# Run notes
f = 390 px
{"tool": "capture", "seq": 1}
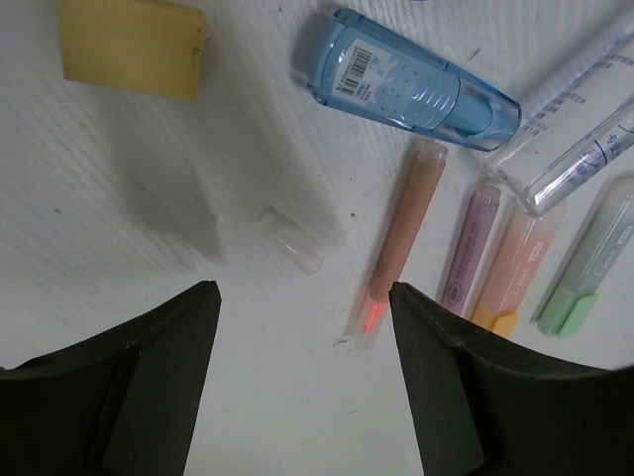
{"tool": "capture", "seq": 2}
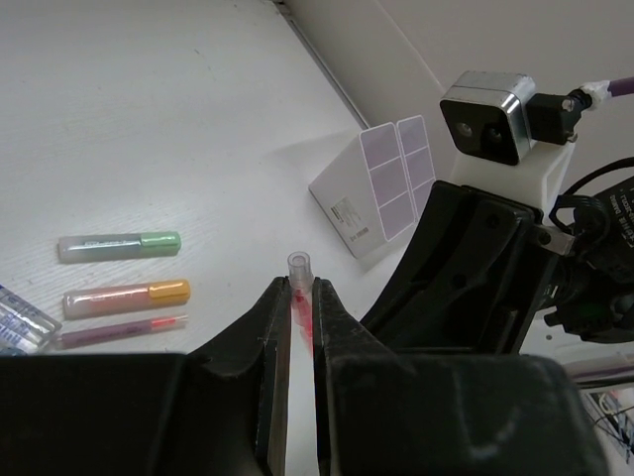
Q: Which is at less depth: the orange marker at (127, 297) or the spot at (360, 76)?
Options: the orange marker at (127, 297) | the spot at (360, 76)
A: the orange marker at (127, 297)
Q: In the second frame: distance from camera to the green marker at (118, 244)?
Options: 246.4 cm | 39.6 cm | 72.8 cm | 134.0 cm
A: 39.6 cm
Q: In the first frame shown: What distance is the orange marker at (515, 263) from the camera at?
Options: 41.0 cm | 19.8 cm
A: 19.8 cm
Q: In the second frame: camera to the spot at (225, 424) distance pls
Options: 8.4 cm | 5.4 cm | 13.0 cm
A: 5.4 cm
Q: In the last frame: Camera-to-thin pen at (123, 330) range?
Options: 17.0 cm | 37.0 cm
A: 37.0 cm
